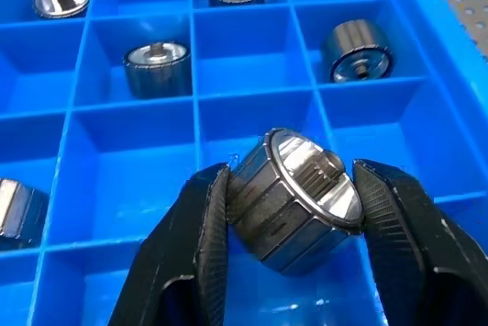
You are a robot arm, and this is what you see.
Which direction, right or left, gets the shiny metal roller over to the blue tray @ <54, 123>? left
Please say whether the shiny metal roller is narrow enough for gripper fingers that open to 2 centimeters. no
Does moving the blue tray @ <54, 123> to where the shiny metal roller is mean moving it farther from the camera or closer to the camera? closer
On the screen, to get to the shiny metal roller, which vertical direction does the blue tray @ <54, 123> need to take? down
